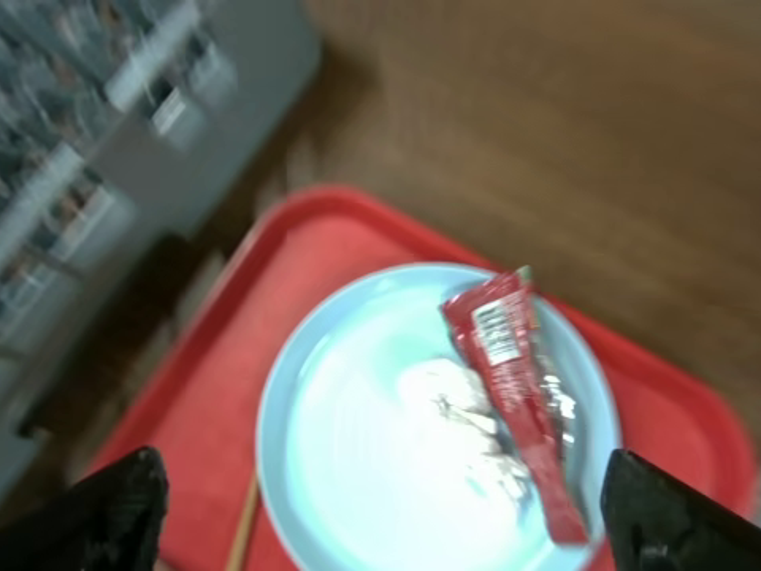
How deep is the blue-white plate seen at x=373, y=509 relative to the fingertips, in the gripper's pointing direction? Answer in a sentence. To be level with the blue-white plate, the gripper must still advance 5 inches.
How deep is the red tray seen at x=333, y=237 relative to the fingertips, in the gripper's pointing direction? Answer in a sentence. To be level with the red tray, the gripper must still advance 9 inches.
How should I move — left/right, up/down — so the gripper aims at the blue-white plate? Answer in a sentence. The lateral and vertical move bringing the gripper in line with the blue-white plate is 0 inches left and 6 inches down.
Left or right: which way must the jaws travel to line up with the red tray? Answer in a sentence. With the gripper as reference, the red tray sits to the left.
